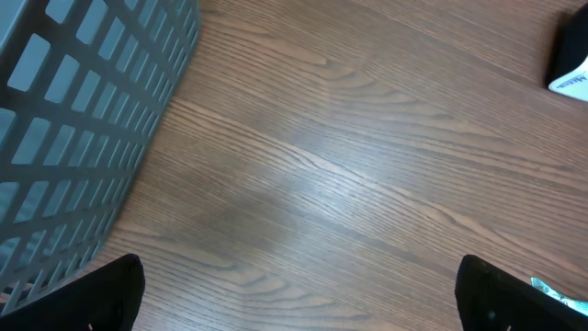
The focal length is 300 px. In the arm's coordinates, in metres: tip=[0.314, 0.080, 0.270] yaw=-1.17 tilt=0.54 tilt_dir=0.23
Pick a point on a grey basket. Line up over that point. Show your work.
Grey basket: pixel (96, 53)
Where the gripper would land: (271, 210)
Gap right in the picture: about -0.111 m
Gap up in the picture: about 0.106 m
Picture right, in the arm's axes = (cos(yaw), sin(yaw)) = (cos(-1.17), sin(-1.17)) = (0.390, -0.921)
Picture up, in the arm's axes = (-sin(yaw), cos(yaw)) = (0.921, 0.390)
Move = gap right * picture right + gap up * picture up = -0.111 * (0.390, -0.921) + 0.106 * (0.921, 0.390) = (0.054, 0.144) m
New position = tip + move = (0.314, 0.080) + (0.054, 0.144) = (0.368, 0.224) m
Length of the move = sqrt(0.054^2 + 0.144^2) = 0.154 m
Lined up already (within 0.02 m)? 0.154 >= 0.02, so no
